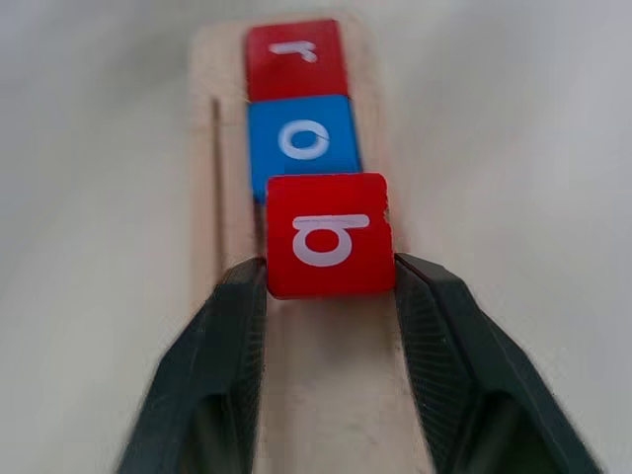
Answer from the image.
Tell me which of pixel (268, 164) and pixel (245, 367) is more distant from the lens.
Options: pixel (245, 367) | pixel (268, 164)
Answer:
pixel (268, 164)
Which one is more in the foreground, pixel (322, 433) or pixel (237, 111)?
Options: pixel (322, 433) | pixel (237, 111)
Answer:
pixel (322, 433)
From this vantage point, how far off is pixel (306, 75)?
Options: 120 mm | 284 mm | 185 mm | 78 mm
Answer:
120 mm
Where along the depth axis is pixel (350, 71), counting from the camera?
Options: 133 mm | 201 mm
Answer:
133 mm
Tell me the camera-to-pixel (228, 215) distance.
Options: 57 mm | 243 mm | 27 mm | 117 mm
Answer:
117 mm
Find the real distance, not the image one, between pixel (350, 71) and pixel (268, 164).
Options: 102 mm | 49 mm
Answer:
49 mm
